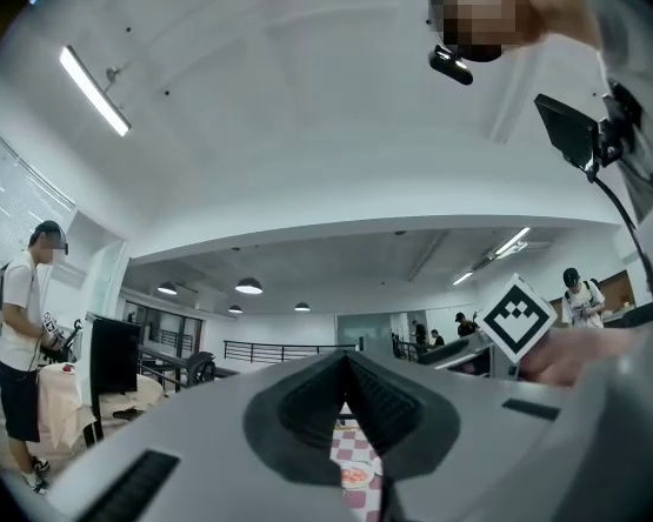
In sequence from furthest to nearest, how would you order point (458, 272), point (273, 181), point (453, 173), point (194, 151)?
point (458, 272)
point (194, 151)
point (273, 181)
point (453, 173)

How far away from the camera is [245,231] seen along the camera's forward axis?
1594 millimetres

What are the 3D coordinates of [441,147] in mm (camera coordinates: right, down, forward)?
(1256, -1281, 1536)

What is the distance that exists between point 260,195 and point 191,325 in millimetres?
7485

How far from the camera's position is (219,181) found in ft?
6.849

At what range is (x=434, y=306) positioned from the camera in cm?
562.2

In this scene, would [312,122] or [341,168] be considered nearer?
[341,168]

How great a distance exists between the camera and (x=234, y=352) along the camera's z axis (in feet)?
23.154

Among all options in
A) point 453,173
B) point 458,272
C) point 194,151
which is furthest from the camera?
point 458,272

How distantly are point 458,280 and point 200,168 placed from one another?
7.440 m

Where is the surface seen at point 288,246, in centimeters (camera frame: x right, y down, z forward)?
(-96.4, -37.6, 449.5)

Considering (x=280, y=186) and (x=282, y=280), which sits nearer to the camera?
(x=280, y=186)

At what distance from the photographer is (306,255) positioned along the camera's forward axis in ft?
16.124

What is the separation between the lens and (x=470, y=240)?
3.800m

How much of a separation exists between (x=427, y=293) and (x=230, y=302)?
25.681 feet

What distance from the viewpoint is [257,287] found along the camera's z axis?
3.294 m

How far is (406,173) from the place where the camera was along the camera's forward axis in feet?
4.854

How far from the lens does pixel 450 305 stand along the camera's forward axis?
5486 millimetres

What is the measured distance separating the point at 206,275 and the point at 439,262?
8.008 metres

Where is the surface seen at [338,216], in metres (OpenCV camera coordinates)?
(0.094, -0.363, 1.425)

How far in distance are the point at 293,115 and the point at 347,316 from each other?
629.7 centimetres

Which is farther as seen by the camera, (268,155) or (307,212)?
(268,155)

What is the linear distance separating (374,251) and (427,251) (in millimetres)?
1490
